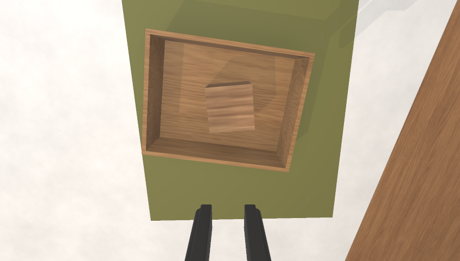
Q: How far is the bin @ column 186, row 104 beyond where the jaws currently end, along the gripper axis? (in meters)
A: 0.165 meters.
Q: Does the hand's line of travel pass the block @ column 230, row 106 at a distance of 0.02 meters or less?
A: No.
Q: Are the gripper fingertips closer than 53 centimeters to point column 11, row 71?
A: Yes.
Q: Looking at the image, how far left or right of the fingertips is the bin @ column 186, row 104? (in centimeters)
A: 5.1 centimeters to the left.
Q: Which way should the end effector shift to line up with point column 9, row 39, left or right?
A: Left.
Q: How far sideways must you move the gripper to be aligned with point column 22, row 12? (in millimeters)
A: 228 millimeters to the left.
